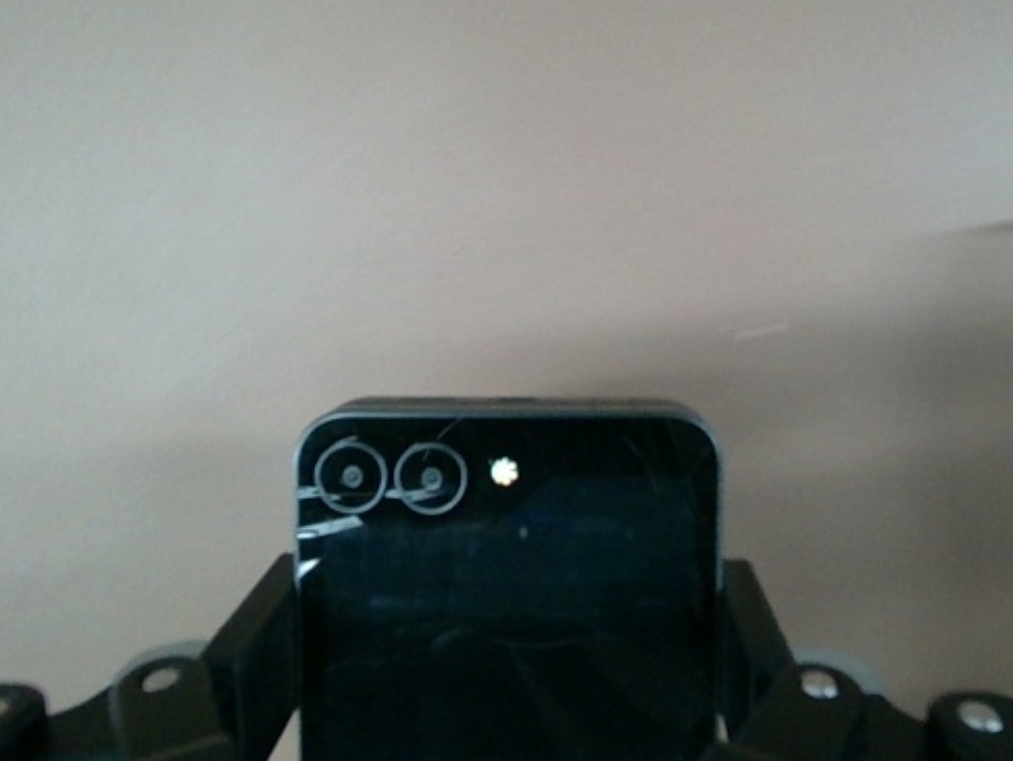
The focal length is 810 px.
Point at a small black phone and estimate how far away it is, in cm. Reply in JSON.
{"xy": [511, 555], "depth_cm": 13.6}
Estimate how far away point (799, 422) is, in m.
0.26
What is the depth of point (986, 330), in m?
0.27
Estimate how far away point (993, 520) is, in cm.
26.7
